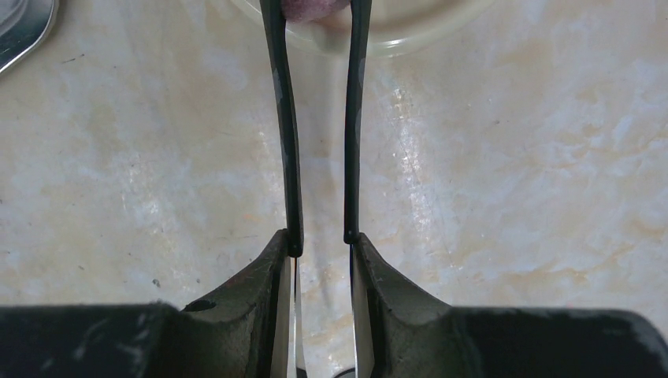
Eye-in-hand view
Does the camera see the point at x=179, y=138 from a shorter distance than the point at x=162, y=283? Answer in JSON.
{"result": true}
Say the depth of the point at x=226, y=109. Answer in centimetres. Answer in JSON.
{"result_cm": 17.4}
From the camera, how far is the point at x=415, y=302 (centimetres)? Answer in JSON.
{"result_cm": 7.7}
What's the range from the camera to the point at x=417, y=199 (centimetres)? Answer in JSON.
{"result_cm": 19.1}
